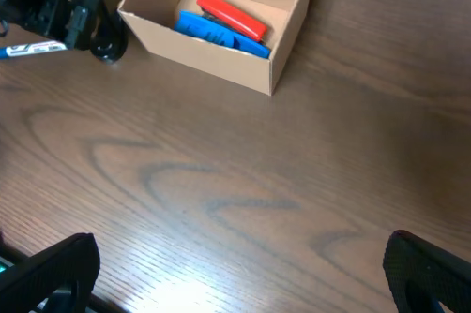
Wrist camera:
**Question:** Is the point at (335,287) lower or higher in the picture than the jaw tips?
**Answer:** Lower

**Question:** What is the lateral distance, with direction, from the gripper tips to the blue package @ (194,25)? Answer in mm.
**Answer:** Left by 62 millimeters

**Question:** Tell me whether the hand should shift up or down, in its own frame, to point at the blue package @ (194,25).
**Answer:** Up

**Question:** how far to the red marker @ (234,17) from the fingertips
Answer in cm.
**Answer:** Around 36.3 centimeters

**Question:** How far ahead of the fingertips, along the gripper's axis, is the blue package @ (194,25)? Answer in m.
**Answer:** Around 0.368 meters

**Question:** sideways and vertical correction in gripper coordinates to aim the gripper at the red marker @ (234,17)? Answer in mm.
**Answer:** Left by 8 millimeters, then up by 56 millimeters

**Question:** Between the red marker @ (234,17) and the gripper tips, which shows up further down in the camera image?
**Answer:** The gripper tips

